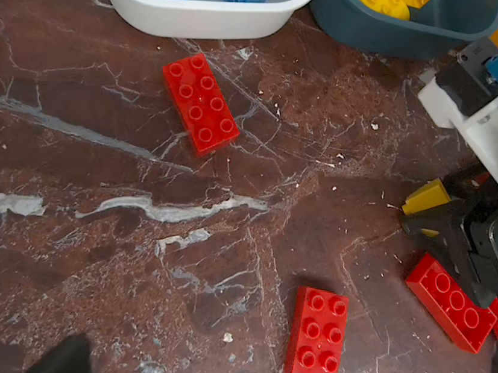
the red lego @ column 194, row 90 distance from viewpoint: 11 inches
